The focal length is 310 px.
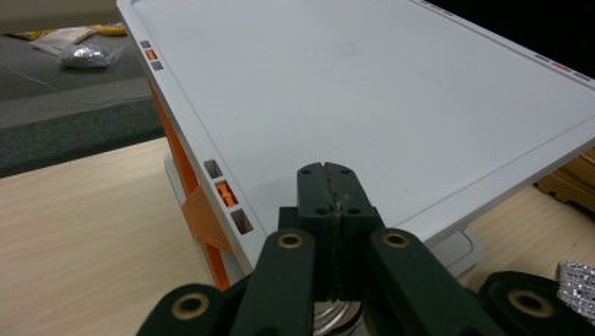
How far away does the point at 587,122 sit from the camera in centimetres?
16.1

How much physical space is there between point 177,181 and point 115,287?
4.29 inches

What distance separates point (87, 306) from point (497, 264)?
0.36 metres

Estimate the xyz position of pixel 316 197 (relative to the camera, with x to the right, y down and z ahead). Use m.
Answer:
(0.005, 0.008, 0.084)

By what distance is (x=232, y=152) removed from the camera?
5.08 inches

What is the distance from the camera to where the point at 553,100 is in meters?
0.18

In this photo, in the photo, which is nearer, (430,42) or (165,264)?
(430,42)

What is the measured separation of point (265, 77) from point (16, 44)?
7.058 ft

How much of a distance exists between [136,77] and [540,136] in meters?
1.71

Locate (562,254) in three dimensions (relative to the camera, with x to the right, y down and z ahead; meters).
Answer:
(0.268, 0.087, 0.315)

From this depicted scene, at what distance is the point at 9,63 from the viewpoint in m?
1.51

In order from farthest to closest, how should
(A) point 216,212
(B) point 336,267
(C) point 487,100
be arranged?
(C) point 487,100, (A) point 216,212, (B) point 336,267

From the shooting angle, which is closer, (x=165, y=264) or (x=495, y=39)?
(x=495, y=39)

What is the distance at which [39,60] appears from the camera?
5.107 feet

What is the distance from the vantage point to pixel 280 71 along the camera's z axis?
0.572ft

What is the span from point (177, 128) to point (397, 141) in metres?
0.10

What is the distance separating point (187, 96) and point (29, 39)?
2169 mm

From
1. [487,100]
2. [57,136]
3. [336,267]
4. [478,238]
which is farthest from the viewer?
[57,136]

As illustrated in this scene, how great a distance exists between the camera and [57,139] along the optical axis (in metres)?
1.19

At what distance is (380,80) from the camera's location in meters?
0.18

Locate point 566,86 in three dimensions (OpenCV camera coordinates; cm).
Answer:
(16.4, -5.0, 19.0)

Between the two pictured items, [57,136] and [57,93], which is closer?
[57,136]

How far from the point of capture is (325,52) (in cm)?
19.4
